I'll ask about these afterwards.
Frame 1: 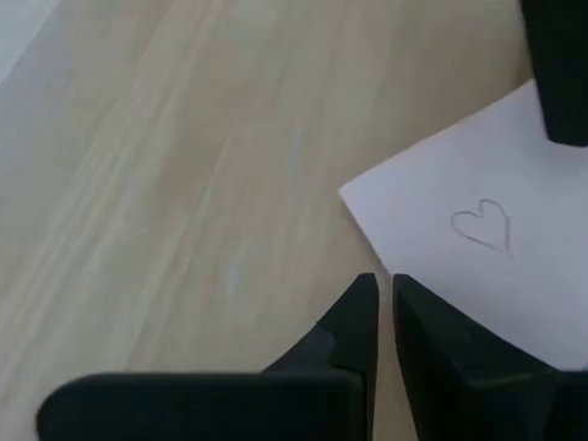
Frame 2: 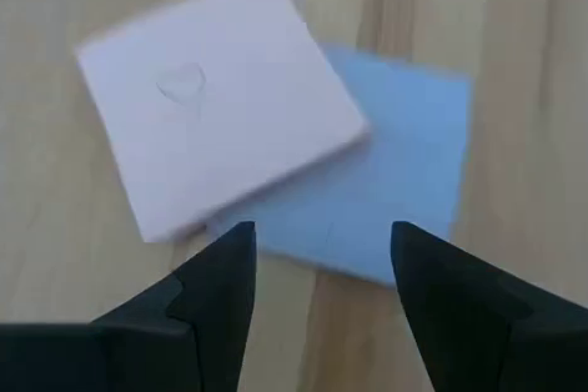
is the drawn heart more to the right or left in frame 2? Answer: left
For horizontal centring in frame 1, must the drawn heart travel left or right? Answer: left
